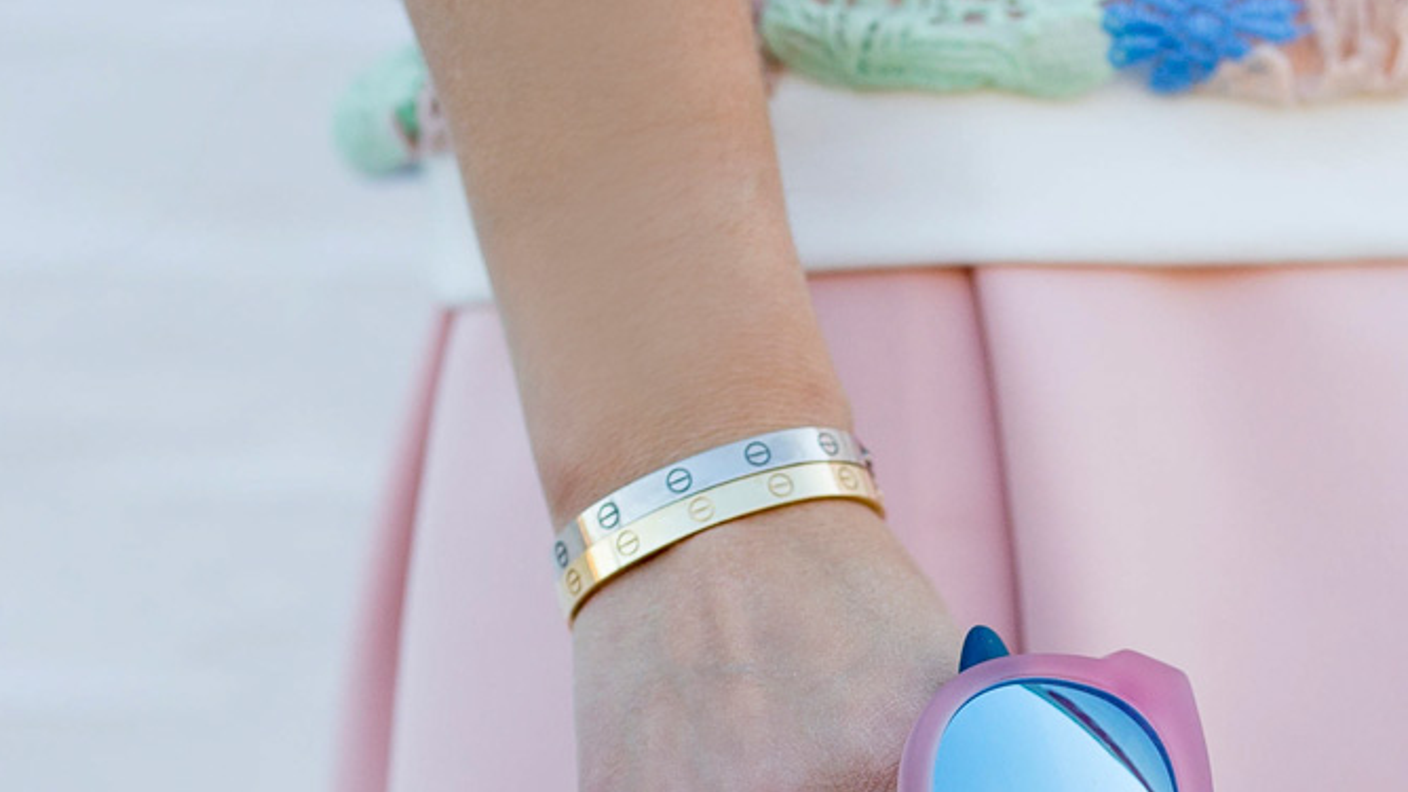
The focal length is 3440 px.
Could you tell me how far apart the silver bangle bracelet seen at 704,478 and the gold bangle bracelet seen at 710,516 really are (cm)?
0.7 centimetres
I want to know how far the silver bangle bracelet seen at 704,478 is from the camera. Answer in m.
0.599 metres
